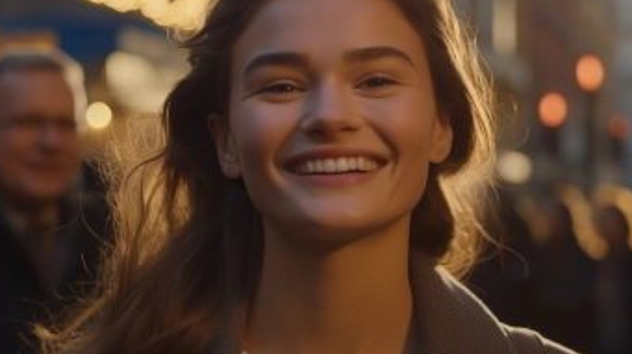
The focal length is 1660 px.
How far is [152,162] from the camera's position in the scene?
10.3 ft

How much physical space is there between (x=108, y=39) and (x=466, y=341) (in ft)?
37.4

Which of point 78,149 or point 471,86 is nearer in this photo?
point 471,86

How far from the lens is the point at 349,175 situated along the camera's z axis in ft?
8.66

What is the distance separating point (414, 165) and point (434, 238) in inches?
10.7

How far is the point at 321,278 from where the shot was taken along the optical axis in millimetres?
2701

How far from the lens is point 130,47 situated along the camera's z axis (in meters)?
13.8

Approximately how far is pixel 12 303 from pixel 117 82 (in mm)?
9375

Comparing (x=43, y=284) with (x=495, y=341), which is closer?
(x=495, y=341)

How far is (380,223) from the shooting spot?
2.68m

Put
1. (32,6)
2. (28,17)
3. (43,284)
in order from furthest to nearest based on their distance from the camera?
1. (32,6)
2. (28,17)
3. (43,284)

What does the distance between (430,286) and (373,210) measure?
0.20 m

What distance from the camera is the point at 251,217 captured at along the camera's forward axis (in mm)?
2978

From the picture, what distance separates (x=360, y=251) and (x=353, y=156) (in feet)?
0.55

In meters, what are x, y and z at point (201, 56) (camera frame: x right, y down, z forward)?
(-0.20, -0.21, 2.95)

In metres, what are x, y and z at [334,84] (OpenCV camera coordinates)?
(0.03, -0.15, 2.66)

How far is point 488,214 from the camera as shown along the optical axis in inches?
348

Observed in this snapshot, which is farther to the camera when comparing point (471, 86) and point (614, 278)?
point (614, 278)

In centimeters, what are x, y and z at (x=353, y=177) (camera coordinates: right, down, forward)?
(6, 0, 264)

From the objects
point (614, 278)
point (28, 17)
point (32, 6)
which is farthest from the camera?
point (32, 6)

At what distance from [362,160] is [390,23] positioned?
250mm

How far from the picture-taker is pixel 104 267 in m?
3.34

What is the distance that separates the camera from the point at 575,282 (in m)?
9.43
